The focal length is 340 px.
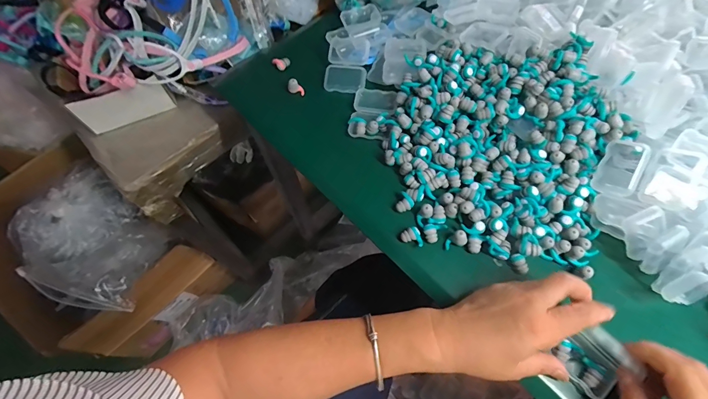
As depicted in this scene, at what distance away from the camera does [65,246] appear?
85.0 cm

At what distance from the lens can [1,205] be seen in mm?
949

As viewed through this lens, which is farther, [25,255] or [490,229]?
[25,255]

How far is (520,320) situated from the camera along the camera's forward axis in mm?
266

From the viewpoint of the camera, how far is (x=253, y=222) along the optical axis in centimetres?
100.5

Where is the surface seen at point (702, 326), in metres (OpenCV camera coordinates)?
(0.328, 0.120, 0.320)

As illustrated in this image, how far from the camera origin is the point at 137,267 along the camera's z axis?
79.9 centimetres

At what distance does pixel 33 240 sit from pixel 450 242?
3.441ft

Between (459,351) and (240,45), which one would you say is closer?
(459,351)

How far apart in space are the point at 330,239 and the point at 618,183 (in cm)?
80.8

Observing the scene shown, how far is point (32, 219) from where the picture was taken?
0.84 metres

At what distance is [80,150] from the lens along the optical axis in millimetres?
912

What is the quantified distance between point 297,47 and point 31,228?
0.87 meters

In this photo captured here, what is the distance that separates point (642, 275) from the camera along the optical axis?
33.8 centimetres

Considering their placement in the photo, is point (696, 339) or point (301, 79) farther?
point (301, 79)

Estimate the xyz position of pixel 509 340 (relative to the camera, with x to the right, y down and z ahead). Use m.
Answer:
(0.120, 0.109, 0.262)

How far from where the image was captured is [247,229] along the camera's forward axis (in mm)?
1024

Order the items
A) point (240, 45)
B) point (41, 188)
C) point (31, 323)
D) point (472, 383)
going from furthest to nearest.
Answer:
point (41, 188) > point (31, 323) > point (472, 383) > point (240, 45)

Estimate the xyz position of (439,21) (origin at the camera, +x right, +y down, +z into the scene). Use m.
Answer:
(0.116, -0.240, 0.457)

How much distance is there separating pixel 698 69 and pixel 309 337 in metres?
0.50

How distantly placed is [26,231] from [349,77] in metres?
0.94

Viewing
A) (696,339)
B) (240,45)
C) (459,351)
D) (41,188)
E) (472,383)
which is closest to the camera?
(459,351)

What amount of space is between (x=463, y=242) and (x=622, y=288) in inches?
6.76
